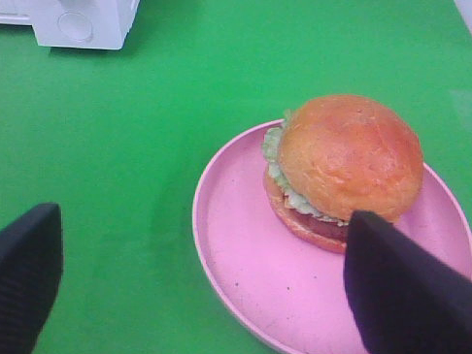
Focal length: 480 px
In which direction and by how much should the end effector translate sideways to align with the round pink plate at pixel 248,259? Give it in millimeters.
Close to 34 millimeters right.

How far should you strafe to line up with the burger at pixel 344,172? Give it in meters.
Probably 0.097 meters right.

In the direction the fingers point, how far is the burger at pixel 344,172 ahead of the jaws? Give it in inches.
About 7.7 inches along the axis.

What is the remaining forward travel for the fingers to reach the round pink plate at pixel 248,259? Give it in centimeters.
About 21.2 centimeters.

